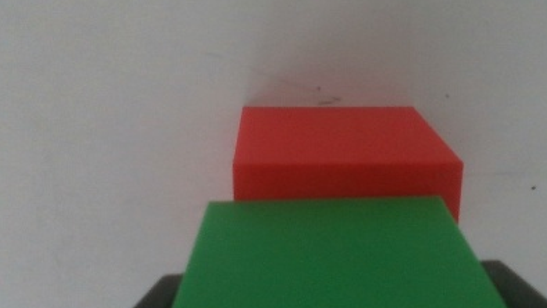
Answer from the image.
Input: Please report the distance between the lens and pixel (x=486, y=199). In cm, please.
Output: 18.2
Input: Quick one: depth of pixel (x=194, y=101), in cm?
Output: 17.3
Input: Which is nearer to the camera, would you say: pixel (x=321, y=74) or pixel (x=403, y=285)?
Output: pixel (x=403, y=285)
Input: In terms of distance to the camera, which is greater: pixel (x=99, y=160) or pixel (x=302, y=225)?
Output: pixel (x=99, y=160)
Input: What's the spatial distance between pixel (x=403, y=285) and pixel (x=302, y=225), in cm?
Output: 2.7
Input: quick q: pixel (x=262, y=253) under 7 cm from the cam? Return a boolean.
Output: false
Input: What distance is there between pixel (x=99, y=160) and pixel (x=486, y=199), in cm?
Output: 11.1
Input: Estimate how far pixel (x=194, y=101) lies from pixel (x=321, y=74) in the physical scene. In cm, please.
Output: 3.6
